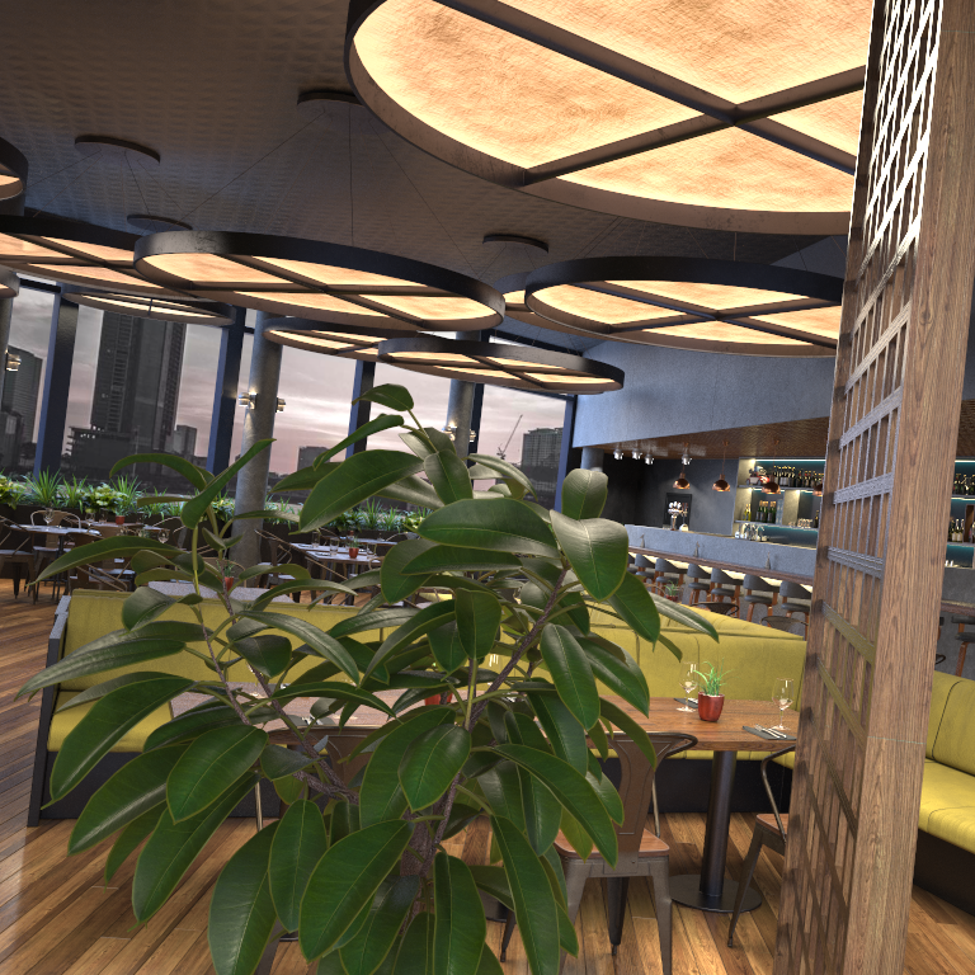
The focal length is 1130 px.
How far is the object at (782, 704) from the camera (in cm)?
473.2
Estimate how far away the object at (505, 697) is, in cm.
472.4
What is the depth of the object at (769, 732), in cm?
457.4
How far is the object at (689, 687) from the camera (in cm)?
493.4
